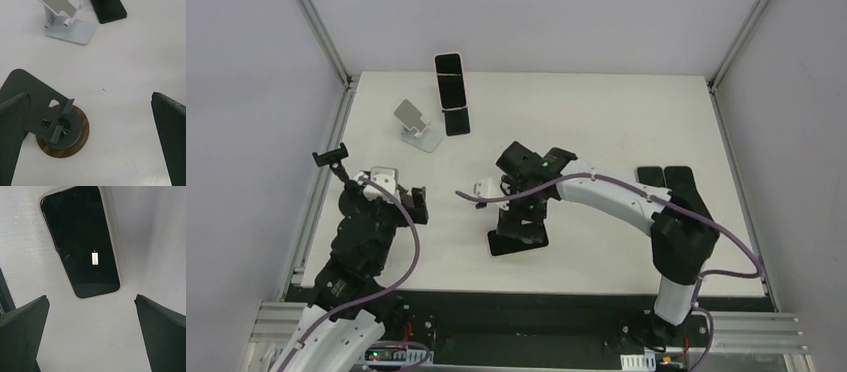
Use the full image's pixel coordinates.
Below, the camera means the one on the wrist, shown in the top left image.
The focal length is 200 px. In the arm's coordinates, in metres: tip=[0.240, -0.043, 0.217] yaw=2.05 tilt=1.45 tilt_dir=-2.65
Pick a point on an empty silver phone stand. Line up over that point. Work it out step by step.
Empty silver phone stand: at (62, 10)
Where the gripper would land: (104, 153)
Error right in the image ≈ -0.075 m
Error up in the image ≈ 0.260 m
Image right, in the arm's axes = (cos(yaw), sin(yaw)) = (cos(2.05), sin(2.05)) = (-0.461, 0.887)
Image up, in the arm's axes = (-sin(yaw), cos(yaw)) = (-0.887, -0.461)
Move = error right · image right + error up · image up = -0.075 · (-0.461, 0.887) + 0.260 · (-0.887, -0.461) = (-0.196, -0.186) m
Target = tip + move = (0.240, -0.043) + (-0.196, -0.186) = (0.044, -0.229) m
Length of the move = √((-0.196)² + (-0.186)²) = 0.270 m
Lined up before the move (within 0.02 m)? 0.270 ≥ 0.02, so no
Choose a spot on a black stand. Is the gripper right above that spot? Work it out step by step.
Black stand: at (107, 5)
Where the gripper would land: (104, 153)
Error right in the image ≈ 0.017 m
Error up in the image ≈ 0.344 m
Image right, in the arm's axes = (cos(yaw), sin(yaw)) = (cos(2.05), sin(2.05)) = (-0.461, 0.887)
Image up, in the arm's axes = (-sin(yaw), cos(yaw)) = (-0.887, -0.461)
Move = error right · image right + error up · image up = 0.017 · (-0.461, 0.887) + 0.344 · (-0.887, -0.461) = (-0.313, -0.144) m
Target = tip + move = (0.240, -0.043) + (-0.313, -0.144) = (-0.073, -0.187) m
Length of the move = √((-0.313)² + (-0.144)²) = 0.345 m
Lined up (within 0.02 m)? 0.345 ≥ 0.02, so no
